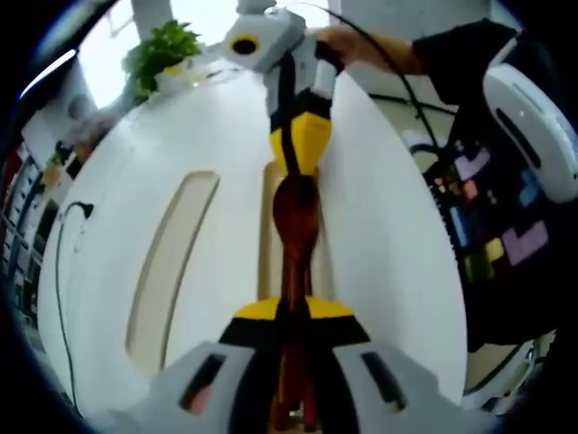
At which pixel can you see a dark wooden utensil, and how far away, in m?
(297, 238), 0.139 m

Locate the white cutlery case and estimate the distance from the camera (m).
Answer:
(172, 271), 0.147 m

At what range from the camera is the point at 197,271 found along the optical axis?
0.146 m

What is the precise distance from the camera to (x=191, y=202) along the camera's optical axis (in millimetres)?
191

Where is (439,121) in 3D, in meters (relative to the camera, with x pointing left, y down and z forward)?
(-1.676, -1.078, 1.502)

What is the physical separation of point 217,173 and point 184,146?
4.94 inches

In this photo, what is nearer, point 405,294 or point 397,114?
point 405,294

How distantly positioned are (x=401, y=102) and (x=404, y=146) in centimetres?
231.3

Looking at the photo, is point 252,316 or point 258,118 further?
point 258,118

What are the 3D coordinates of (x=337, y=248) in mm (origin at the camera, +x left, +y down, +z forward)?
(-34, 27, 148)

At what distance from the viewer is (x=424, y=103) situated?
5.440ft

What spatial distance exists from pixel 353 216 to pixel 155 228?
8.50 inches

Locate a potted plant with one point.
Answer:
(163, 52)

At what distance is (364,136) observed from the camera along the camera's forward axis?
0.228 metres

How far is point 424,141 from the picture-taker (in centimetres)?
32.0

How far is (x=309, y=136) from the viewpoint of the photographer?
0.429 ft

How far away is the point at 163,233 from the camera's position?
172 millimetres

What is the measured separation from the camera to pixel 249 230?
0.165 meters

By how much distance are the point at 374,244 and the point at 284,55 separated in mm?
199
